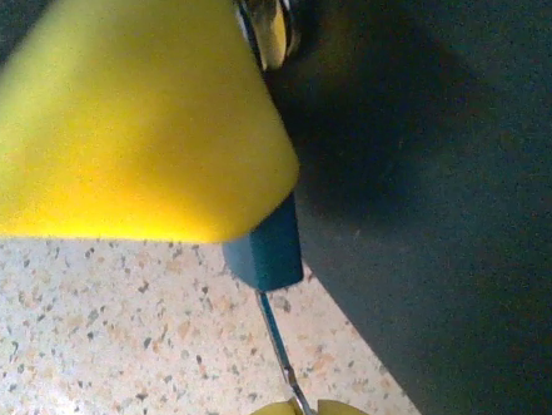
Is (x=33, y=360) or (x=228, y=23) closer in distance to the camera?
(x=228, y=23)

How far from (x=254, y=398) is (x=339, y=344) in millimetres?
28

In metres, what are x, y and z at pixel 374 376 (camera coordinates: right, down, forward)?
(0.026, 0.045, 0.126)

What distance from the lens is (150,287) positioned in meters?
0.152

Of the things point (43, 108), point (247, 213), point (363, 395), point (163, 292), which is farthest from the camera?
point (163, 292)

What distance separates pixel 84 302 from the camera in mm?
155

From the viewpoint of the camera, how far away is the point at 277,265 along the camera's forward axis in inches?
2.87

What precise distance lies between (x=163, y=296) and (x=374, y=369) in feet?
0.219

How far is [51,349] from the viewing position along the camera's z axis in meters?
0.151

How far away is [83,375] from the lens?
144mm

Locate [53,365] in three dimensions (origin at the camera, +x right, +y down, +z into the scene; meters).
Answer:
(-0.068, 0.048, 0.148)

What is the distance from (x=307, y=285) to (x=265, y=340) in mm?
20

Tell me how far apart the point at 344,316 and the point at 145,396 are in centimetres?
6.1

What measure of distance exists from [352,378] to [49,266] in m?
0.105

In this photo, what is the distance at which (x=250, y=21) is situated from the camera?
0.079 m

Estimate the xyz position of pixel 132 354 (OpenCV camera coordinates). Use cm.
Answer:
(-4.3, 4.3, 14.4)

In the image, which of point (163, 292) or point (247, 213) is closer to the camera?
point (247, 213)

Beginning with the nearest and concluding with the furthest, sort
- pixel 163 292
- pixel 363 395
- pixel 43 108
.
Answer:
pixel 43 108, pixel 363 395, pixel 163 292

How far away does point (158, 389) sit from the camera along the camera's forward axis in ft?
0.452

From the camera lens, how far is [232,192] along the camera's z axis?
0.061 metres

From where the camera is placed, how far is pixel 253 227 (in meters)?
0.069

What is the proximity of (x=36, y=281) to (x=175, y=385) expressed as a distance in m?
0.061

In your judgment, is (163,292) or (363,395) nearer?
(363,395)
